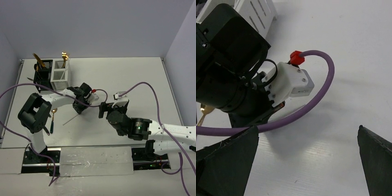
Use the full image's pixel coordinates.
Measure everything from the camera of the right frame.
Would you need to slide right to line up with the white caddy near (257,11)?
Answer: Nope
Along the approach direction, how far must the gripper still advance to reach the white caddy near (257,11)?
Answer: Still 39.0 cm.
